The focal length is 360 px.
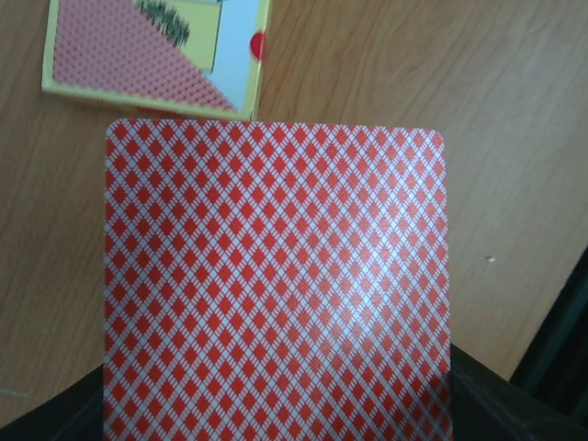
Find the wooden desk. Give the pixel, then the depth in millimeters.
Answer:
(413, 74), 173 millimeters

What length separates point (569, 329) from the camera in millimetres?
193

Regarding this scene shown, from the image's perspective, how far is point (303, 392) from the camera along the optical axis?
6.2 cm

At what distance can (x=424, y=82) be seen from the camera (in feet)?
0.568

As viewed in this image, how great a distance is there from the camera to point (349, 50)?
0.560 feet

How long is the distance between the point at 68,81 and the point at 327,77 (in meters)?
0.115

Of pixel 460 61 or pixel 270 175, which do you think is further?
pixel 460 61

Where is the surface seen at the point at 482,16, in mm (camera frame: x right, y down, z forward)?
(92, -98, 170)

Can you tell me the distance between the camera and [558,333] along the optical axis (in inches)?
7.56

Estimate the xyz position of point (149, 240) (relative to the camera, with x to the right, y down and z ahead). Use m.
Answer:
(-0.024, 0.003, 0.062)

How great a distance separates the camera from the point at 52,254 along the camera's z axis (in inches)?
7.08

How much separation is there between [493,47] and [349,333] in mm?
174

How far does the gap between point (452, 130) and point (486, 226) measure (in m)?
0.051

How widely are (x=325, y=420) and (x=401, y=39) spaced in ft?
0.558

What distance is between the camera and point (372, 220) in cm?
6.7

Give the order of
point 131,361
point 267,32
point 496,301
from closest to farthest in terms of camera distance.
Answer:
1. point 131,361
2. point 267,32
3. point 496,301

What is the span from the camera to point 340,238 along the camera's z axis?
0.065 meters

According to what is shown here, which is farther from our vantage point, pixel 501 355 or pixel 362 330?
pixel 501 355
